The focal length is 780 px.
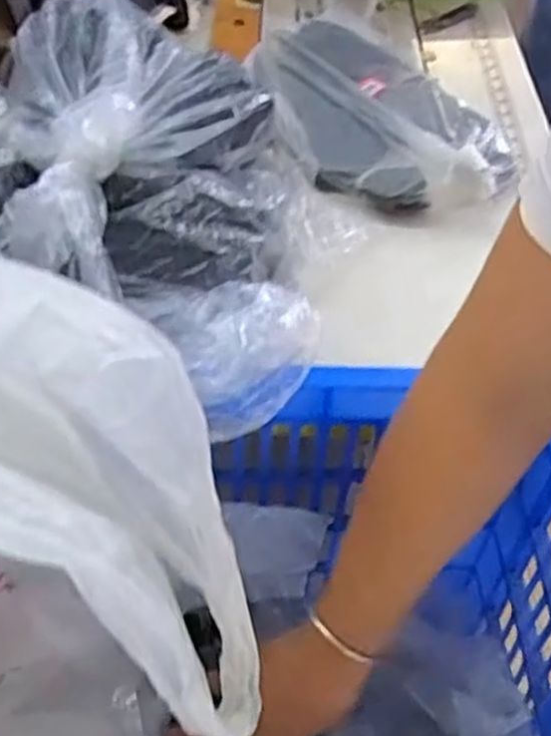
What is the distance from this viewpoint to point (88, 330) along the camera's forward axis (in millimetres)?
327

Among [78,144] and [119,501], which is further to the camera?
[78,144]

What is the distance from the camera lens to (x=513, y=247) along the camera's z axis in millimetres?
340

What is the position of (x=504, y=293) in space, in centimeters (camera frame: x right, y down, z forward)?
(10.2, -3.3, 34.7)

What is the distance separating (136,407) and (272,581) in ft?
0.754

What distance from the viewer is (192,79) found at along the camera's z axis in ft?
1.792

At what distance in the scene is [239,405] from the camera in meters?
0.405

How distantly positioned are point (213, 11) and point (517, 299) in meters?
0.632

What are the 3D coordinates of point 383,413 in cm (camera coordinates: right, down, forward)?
(7.0, 2.9, 50.2)

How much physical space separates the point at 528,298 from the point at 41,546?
0.225m

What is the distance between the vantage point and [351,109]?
71.9cm

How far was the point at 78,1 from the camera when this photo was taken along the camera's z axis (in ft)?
1.785

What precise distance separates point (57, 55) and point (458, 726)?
20.70 inches

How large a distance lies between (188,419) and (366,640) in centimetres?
19.6

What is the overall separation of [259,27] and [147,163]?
0.416 meters

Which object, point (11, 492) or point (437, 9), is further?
point (437, 9)

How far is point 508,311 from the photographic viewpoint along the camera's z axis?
13.72 inches

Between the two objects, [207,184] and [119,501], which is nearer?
[119,501]

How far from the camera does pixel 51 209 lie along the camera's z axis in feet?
1.416

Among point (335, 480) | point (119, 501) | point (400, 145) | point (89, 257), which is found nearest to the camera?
point (119, 501)

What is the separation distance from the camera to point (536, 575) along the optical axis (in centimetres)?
50.7

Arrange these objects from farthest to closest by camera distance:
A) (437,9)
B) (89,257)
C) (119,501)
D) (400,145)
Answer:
(437,9)
(400,145)
(89,257)
(119,501)

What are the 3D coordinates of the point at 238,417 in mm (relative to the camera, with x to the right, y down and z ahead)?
(-19, 26, 408)
